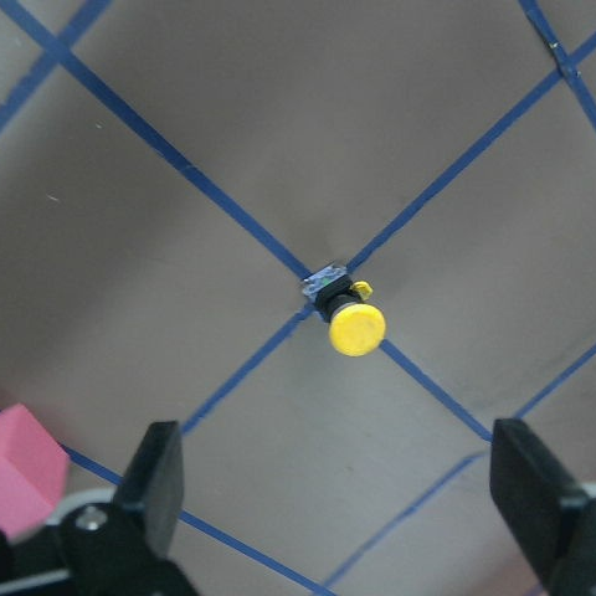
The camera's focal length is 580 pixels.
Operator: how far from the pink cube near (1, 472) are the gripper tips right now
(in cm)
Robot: 31.8 cm
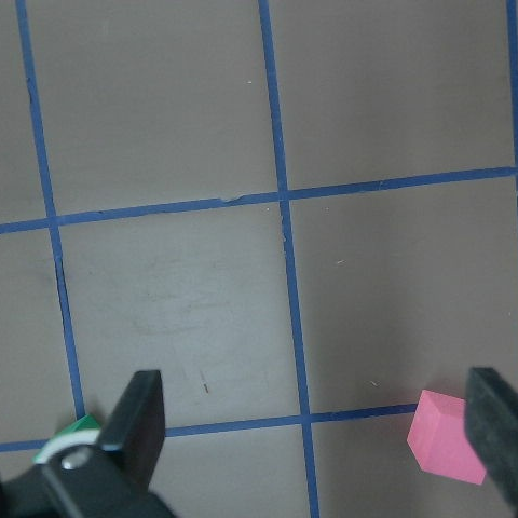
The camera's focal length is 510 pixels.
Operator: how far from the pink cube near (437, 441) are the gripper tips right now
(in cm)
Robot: 36.7 cm
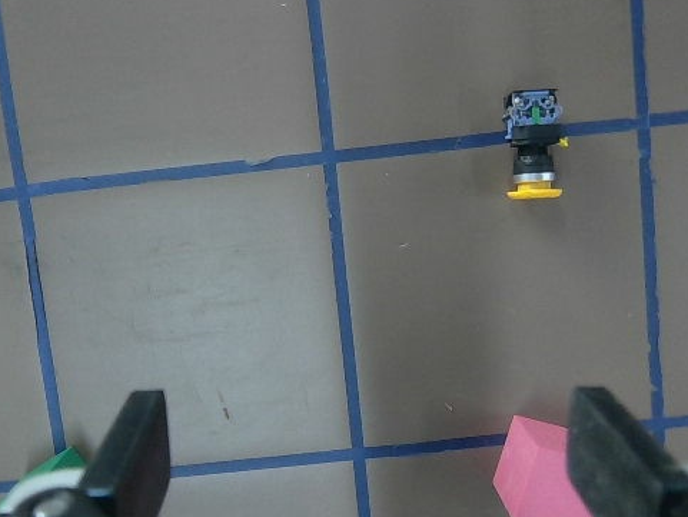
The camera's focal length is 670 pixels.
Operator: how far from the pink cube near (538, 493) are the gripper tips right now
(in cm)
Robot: 36.9 cm
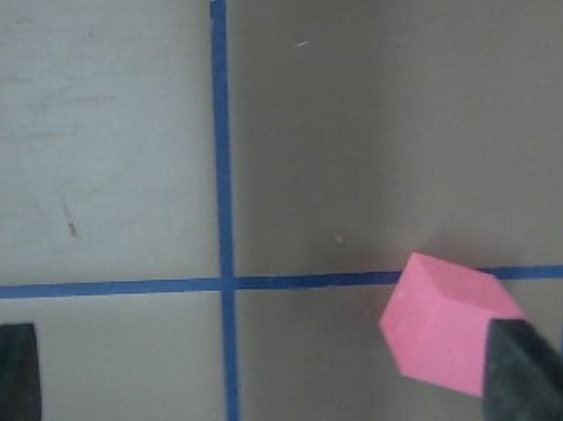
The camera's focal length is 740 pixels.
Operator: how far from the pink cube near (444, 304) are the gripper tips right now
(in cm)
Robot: 31.5 cm
